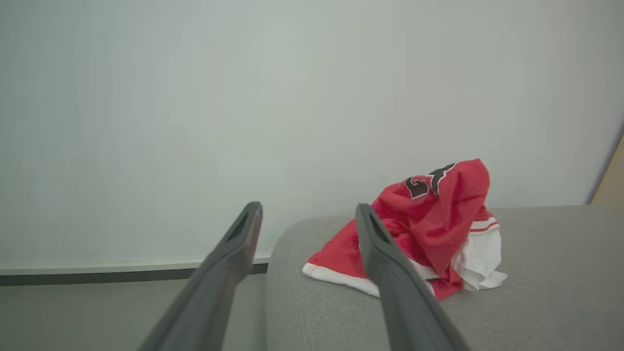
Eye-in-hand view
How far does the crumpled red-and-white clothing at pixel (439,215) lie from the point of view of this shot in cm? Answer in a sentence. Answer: The z-distance from the camera to the crumpled red-and-white clothing at pixel (439,215) is 27.6 centimeters.
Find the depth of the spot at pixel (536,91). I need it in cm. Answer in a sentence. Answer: Measured from the camera, the spot at pixel (536,91) is 73.4 centimeters away.
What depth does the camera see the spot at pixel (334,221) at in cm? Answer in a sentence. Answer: From where the picture was taken, the spot at pixel (334,221) is about 48.5 centimeters away.
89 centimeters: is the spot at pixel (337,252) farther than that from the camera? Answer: no
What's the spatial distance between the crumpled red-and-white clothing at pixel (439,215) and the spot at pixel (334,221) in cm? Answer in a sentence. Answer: The 3D distance between the crumpled red-and-white clothing at pixel (439,215) and the spot at pixel (334,221) comes to 23.5 centimeters.
